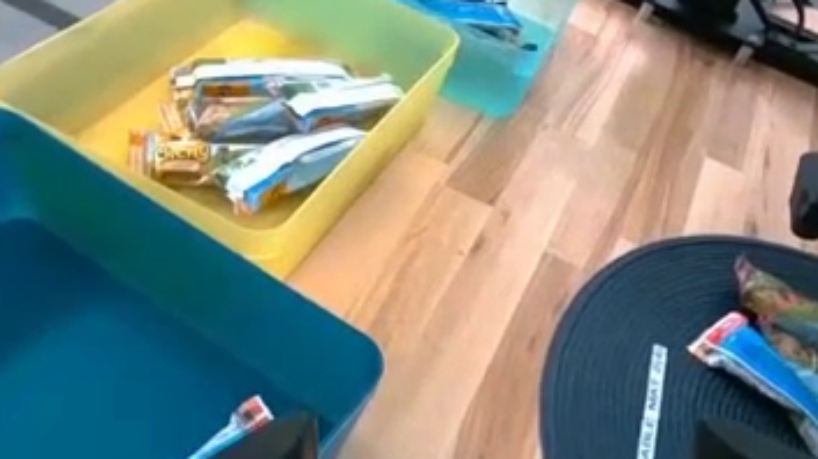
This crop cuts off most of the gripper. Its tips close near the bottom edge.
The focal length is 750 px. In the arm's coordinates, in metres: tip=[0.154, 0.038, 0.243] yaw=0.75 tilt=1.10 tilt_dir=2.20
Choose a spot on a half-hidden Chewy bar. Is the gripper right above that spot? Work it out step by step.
Half-hidden Chewy bar: pixel (733, 348)
Going straight down, the gripper lands: below the image
Offset right in the image ≈ 0.219 m
Offset up in the image ≈ 0.242 m
Image right, in the arm's axes = (cos(yaw), sin(yaw)) = (cos(0.75), sin(0.75)) = (0.732, 0.682)
Image up, in the arm's axes = (-sin(yaw), cos(yaw)) = (-0.682, 0.732)
Move = offset right × image right + offset up × image up = 0.219 × (0.732, 0.682) + 0.242 × (-0.682, 0.732) = (-0.005, 0.327) m
Goal = tip + move = (0.154, 0.038) + (-0.005, 0.327) = (0.149, 0.365) m
Length of the move = √((-0.005)² + 0.327²) = 0.327 m
Lined up (within 0.02 m)? 0.327 ≥ 0.02, so no
